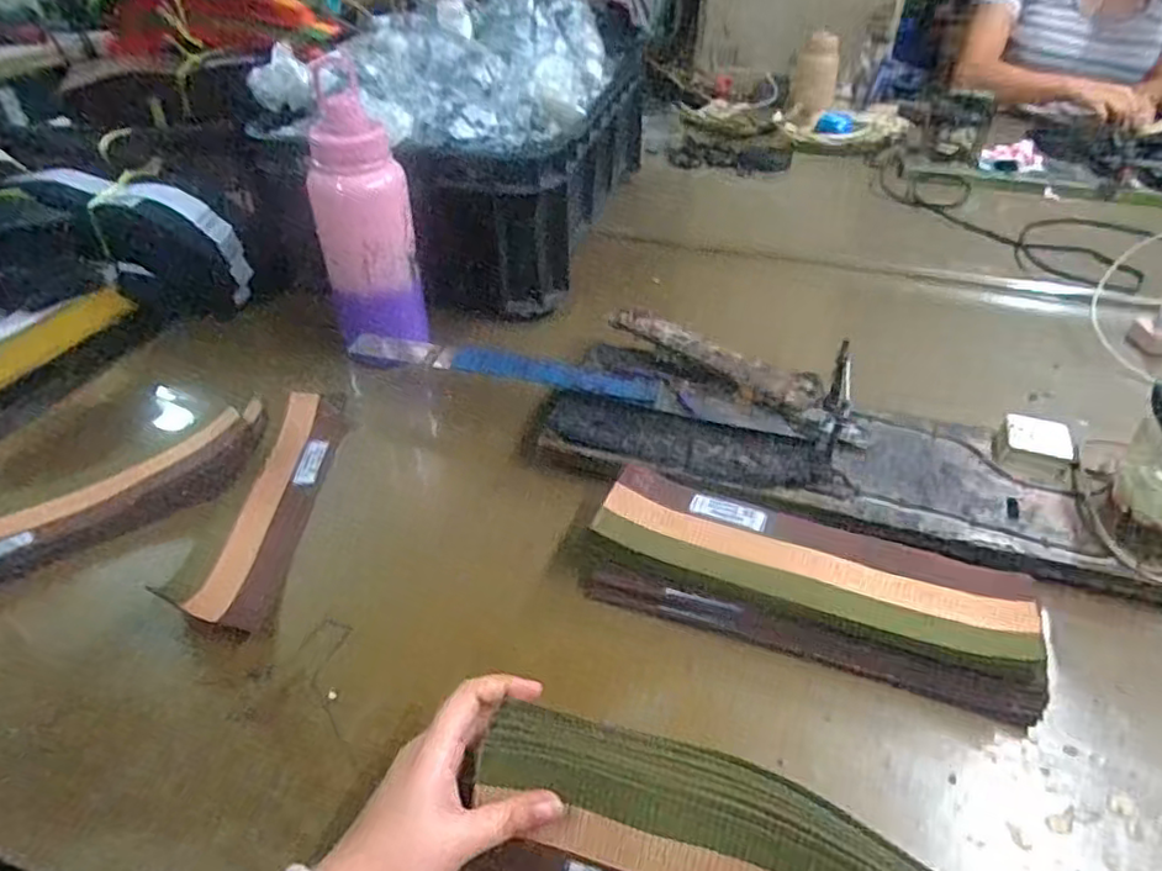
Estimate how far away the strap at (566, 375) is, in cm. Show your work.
Opposite edges: (451, 355), (658, 393)
Real span ≈ 18.9 cm
Apparent span = sqrt((658 - 451)^2 + (393 - 355)^2) = 210 px
Focal length ≈ 730 px
Depth = focal length * real span / apparent span = 730 * 18.9 / 210 = 65.7 cm
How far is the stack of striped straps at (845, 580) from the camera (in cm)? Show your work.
Opposite edges: (588, 524), (1046, 663)
Real span ≈ 33.7 cm
Apparent span = sqrt((1046 - 588)^2 + (663 - 524)^2) = 479 px
Depth = focal length * real span / apparent span = 730 * 33.7 / 479 = 51.4 cm
